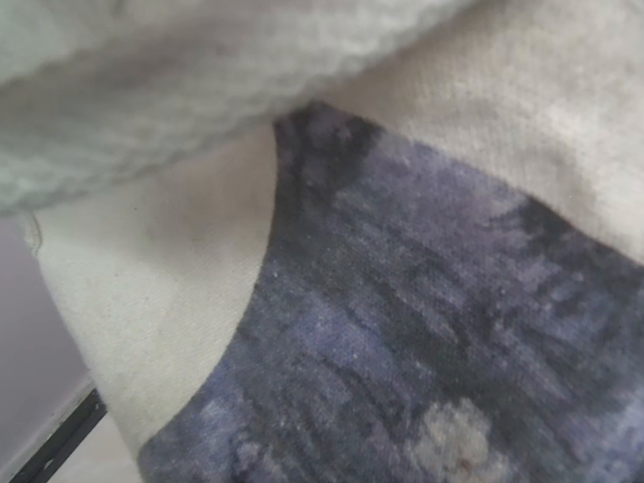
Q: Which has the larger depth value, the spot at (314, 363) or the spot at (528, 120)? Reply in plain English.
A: The spot at (314, 363) is farther.
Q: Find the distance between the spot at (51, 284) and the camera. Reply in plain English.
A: Somewhere near 119 mm.
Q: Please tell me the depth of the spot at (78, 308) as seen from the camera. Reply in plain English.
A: Estimated at 117 mm.
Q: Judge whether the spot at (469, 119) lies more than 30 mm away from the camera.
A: yes
